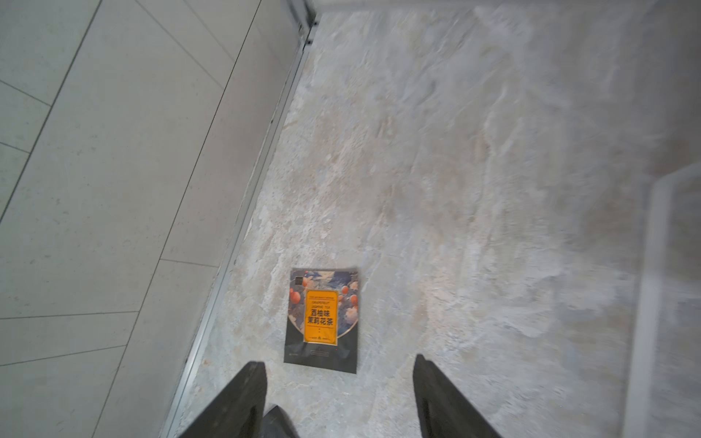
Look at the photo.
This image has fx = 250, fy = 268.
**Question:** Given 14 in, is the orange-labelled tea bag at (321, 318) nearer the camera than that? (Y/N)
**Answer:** Y

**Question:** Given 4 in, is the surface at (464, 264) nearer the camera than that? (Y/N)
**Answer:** N

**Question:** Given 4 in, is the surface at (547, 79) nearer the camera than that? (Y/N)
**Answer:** N

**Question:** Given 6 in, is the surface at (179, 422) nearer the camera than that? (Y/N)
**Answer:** N

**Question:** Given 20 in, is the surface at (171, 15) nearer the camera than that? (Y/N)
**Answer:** Y

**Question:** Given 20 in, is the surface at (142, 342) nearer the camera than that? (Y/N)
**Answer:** Y

